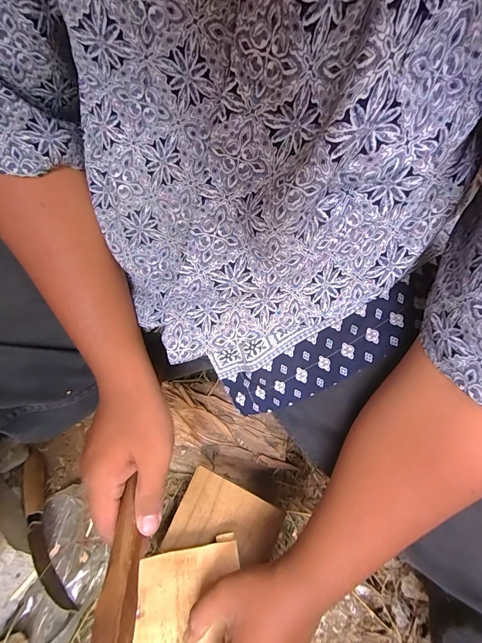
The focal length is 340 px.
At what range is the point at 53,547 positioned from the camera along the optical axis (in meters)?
0.429

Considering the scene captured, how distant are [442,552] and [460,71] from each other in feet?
1.090

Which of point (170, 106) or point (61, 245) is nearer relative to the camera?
point (170, 106)

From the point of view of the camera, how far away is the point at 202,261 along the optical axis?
0.768ft

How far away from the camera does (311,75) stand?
0.158 m

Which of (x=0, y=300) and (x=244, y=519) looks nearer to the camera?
(x=0, y=300)

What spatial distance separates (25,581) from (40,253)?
0.404m

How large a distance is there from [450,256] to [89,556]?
1.685ft

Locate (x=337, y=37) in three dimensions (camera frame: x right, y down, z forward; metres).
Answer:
(0.042, -0.124, 0.149)

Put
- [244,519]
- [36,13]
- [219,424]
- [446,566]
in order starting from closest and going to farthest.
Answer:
1. [36,13]
2. [446,566]
3. [244,519]
4. [219,424]

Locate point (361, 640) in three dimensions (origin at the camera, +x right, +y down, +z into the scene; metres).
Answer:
(0.138, 0.363, 0.390)

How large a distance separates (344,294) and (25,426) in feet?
1.038

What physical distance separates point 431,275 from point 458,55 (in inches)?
7.21

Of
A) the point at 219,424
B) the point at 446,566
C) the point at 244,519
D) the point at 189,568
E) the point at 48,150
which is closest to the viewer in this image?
the point at 48,150

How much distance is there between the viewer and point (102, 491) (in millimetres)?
265

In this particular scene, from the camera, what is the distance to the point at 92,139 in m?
0.255

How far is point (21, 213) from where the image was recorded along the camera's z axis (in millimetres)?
249

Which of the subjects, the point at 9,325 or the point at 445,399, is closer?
the point at 445,399

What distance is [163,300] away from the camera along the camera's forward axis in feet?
0.885

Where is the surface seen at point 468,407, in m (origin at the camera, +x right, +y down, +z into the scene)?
(0.134, 0.051, 0.202)

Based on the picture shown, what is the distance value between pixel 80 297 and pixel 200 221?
11.4 centimetres

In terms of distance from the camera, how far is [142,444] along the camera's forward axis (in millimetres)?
268

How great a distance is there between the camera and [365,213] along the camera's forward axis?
209 millimetres
